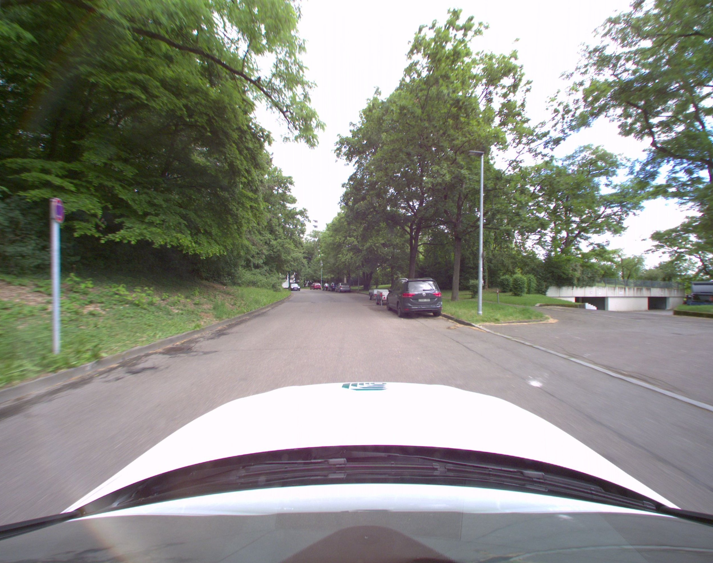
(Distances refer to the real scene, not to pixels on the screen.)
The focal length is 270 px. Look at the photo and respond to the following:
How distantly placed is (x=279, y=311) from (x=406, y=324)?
318 inches

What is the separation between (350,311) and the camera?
1393 centimetres

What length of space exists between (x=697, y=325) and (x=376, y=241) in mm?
24871

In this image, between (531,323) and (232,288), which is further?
(232,288)

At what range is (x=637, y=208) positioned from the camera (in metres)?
26.8

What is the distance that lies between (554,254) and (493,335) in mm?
25478

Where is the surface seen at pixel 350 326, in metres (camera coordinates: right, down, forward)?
(-0.21, 1.50, 9.31)

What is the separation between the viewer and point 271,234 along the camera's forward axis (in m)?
38.5

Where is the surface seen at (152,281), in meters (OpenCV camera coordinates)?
(-8.86, -0.01, 12.07)

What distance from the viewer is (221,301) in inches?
524

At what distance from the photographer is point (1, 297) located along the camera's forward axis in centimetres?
572

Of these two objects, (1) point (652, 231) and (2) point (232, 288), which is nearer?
(2) point (232, 288)

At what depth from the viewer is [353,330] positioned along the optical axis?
8.40 m

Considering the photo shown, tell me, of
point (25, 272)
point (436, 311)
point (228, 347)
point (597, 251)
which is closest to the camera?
point (228, 347)

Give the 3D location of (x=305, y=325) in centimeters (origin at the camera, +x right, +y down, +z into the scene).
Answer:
(-181, 152, 968)

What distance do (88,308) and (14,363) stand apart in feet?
10.7

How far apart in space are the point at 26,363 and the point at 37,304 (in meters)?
2.74

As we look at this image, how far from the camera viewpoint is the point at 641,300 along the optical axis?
37009 mm

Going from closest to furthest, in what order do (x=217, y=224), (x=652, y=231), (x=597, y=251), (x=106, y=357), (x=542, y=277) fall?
(x=106, y=357) < (x=217, y=224) < (x=652, y=231) < (x=542, y=277) < (x=597, y=251)

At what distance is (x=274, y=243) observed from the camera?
31.1m

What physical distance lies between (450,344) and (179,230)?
9.65 metres

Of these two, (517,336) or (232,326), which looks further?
(232,326)

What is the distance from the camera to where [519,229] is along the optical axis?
11.1 metres
